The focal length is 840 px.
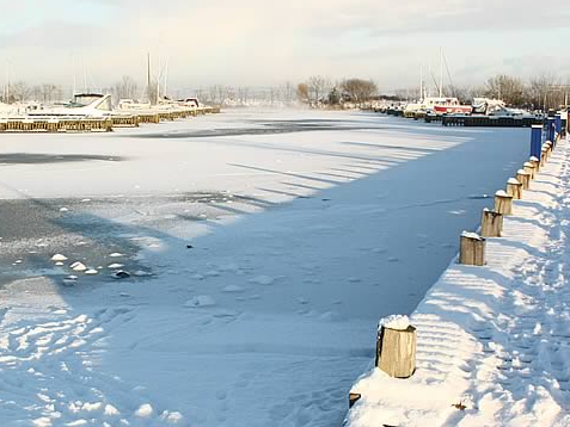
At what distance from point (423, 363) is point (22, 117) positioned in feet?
236

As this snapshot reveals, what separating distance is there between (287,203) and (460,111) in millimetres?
63170

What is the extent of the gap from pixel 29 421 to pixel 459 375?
124 inches

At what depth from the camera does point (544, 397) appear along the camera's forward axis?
18.6 feet

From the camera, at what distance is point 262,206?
703 inches

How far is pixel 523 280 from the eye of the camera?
9198mm

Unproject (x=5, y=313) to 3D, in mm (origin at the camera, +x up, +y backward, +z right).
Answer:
(-1131, -9218, -3170)

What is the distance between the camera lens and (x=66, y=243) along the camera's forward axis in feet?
44.2

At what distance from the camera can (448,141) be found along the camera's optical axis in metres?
42.8

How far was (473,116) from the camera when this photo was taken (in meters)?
66.9

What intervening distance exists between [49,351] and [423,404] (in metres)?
3.85

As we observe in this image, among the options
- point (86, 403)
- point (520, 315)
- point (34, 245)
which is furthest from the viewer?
point (34, 245)

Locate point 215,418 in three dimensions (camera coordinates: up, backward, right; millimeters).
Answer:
(-1547, -6267, -524)

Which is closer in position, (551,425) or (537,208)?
(551,425)

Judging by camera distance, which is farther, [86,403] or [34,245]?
[34,245]

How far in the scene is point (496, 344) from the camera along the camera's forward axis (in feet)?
22.9

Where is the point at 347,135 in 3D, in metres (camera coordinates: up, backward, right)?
(4.51, -49.52, 3.51)

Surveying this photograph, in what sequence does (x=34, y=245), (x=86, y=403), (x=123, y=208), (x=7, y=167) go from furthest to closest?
(x=7, y=167)
(x=123, y=208)
(x=34, y=245)
(x=86, y=403)

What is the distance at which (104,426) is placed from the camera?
19.6ft

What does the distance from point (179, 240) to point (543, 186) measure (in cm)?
802

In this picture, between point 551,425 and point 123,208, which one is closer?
point 551,425

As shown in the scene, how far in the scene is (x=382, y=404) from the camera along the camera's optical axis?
567 cm

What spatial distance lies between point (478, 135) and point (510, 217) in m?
36.9
